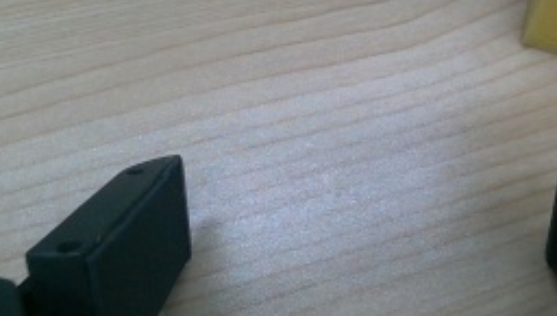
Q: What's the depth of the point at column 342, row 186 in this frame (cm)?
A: 11.0 centimetres.
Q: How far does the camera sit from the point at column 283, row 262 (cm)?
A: 10.3 centimetres.
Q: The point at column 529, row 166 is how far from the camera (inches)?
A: 4.3 inches.
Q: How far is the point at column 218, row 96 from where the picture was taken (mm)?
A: 125 millimetres.
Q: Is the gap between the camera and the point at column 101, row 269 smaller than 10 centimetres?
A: Yep.
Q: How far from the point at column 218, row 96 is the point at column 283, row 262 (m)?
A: 0.047 metres.
